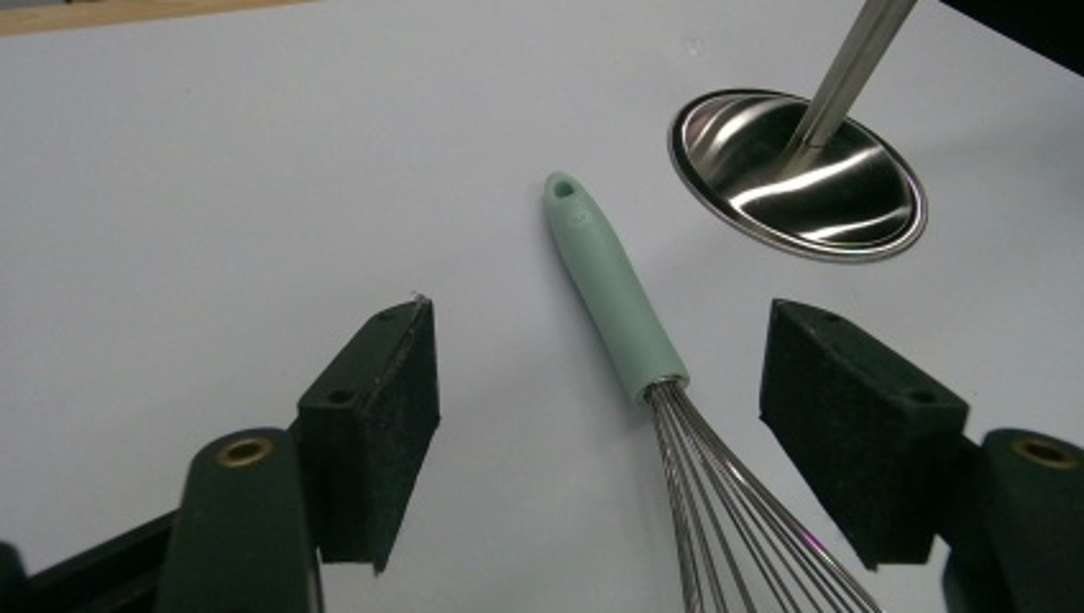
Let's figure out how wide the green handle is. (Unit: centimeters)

2.1

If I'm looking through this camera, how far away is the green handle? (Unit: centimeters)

19.5

